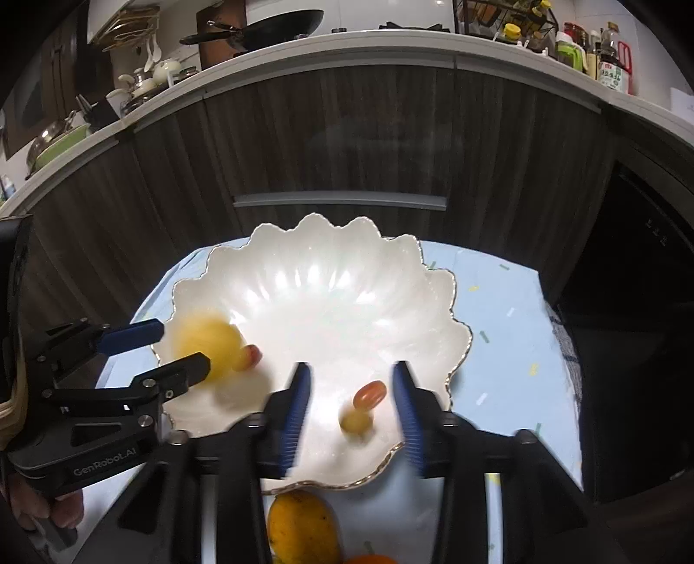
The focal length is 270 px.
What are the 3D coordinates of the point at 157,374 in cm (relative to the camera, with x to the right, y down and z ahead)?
(-10.0, 3.8, 10.7)

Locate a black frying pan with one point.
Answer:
(269, 23)

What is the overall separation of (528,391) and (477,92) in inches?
20.77

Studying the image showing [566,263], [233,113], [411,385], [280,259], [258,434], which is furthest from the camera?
[566,263]

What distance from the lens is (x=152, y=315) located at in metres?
0.30

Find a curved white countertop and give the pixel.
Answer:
(390, 43)

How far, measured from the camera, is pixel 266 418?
8.0cm

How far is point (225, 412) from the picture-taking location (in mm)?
208

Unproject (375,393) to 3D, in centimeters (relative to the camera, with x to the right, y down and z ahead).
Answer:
(1.9, 7.6, 20.6)

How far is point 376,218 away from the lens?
0.65 metres

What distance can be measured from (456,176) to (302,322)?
1.566ft

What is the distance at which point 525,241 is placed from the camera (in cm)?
58.2

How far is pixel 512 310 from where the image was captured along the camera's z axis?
0.26 metres

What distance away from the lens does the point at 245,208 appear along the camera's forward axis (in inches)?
27.48

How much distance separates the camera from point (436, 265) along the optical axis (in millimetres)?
327

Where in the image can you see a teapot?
[165, 70]

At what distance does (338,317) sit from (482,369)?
156 mm

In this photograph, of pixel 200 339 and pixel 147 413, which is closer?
pixel 147 413

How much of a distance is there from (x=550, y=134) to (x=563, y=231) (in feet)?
0.86

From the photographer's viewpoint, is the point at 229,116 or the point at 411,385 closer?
the point at 411,385
